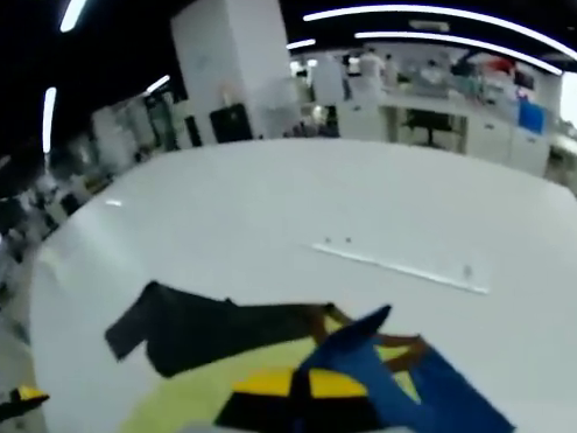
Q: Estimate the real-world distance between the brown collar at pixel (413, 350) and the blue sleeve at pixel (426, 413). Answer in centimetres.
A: Roughly 7.5 cm in a straight line.
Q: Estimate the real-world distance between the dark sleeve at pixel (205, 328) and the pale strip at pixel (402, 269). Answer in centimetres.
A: Roughly 29.2 cm in a straight line.
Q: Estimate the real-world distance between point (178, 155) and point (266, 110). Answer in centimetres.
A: Roughly 161.7 cm in a straight line.
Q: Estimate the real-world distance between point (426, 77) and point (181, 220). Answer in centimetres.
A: Roughly 591.6 cm in a straight line.
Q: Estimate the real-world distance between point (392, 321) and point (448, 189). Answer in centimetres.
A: Roughly 39.8 cm in a straight line.
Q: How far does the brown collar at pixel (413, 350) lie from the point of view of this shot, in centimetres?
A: About 21.0 cm from the camera.
